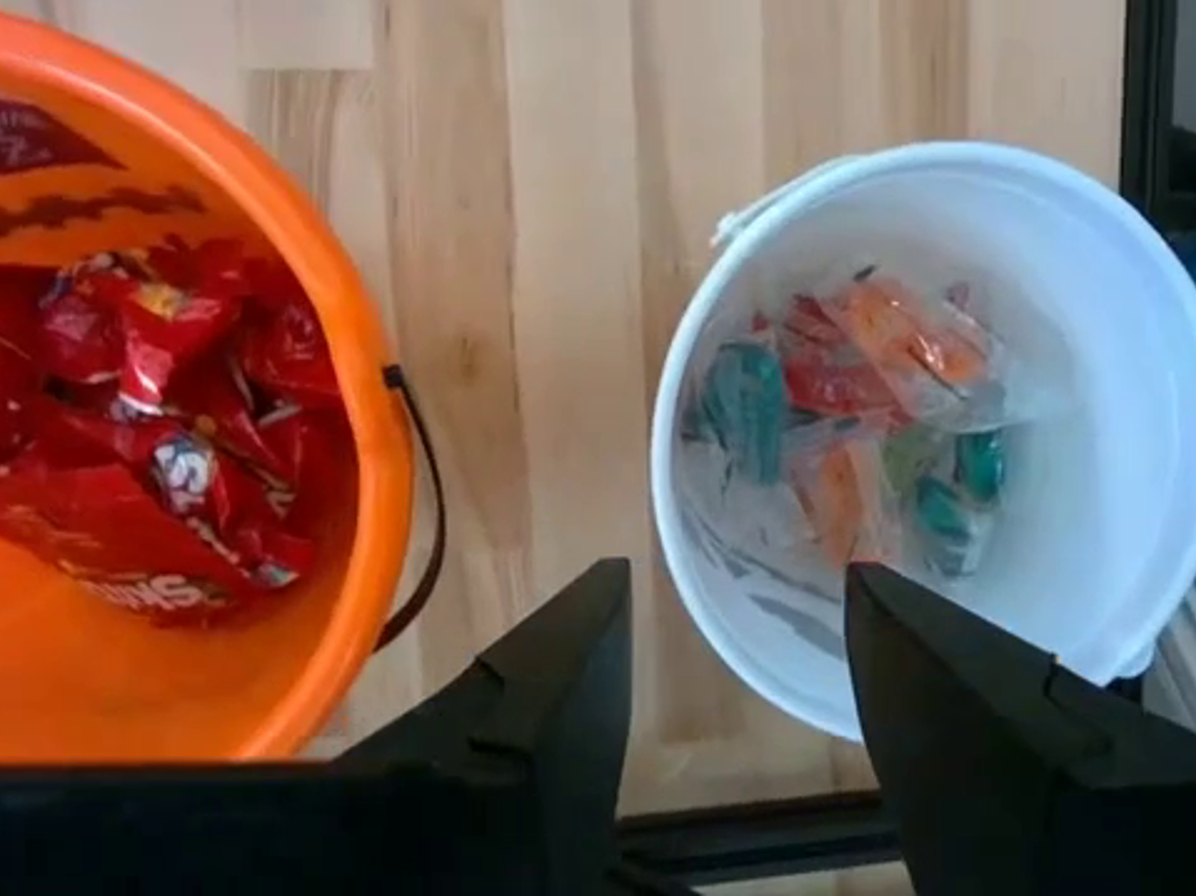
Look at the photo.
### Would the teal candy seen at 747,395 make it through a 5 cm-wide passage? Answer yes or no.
yes

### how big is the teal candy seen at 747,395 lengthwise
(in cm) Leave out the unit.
4.1

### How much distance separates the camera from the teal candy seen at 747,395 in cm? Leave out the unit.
25.5

